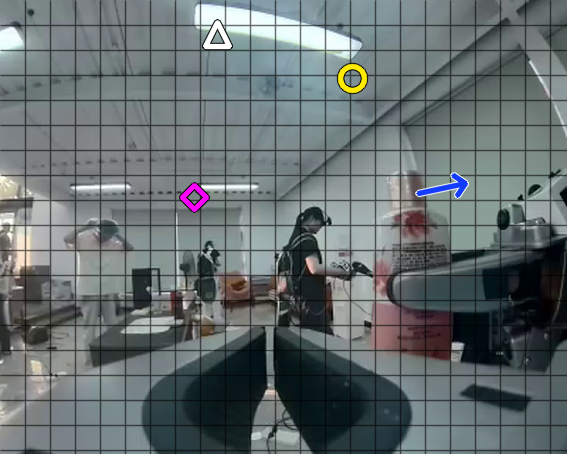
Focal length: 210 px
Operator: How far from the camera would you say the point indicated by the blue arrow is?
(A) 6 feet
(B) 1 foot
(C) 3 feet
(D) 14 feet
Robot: A
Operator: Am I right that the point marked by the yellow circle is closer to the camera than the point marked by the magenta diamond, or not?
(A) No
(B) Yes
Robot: B
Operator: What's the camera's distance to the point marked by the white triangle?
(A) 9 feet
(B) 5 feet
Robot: B
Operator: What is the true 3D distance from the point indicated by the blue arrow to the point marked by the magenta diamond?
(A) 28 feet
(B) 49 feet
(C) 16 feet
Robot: C
